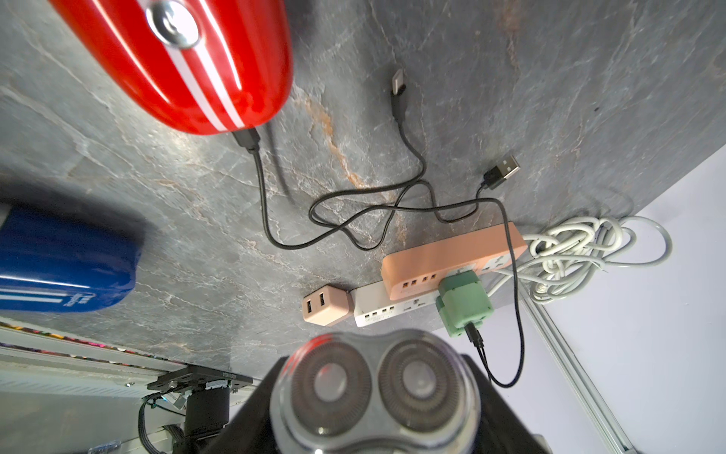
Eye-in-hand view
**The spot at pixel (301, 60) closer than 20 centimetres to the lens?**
Yes

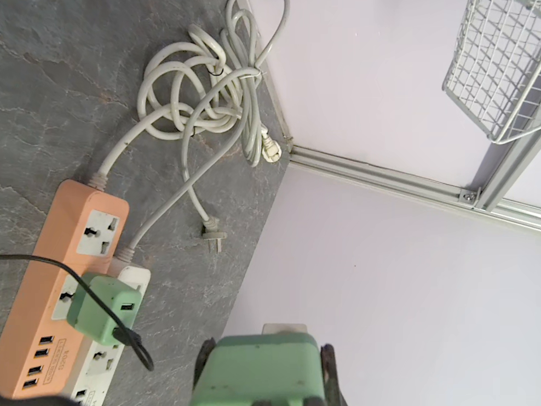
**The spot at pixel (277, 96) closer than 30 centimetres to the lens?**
No

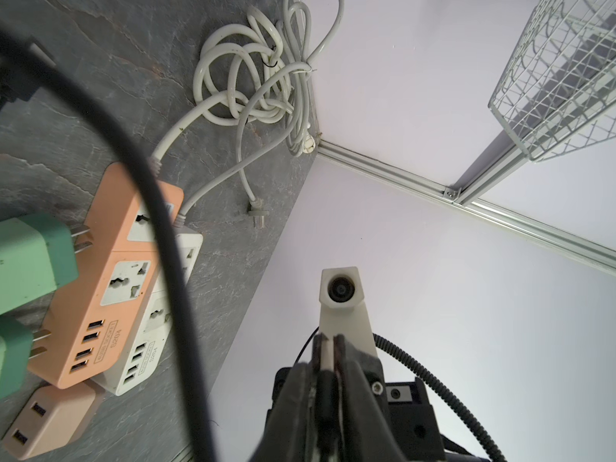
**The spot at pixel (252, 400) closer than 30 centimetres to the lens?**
No

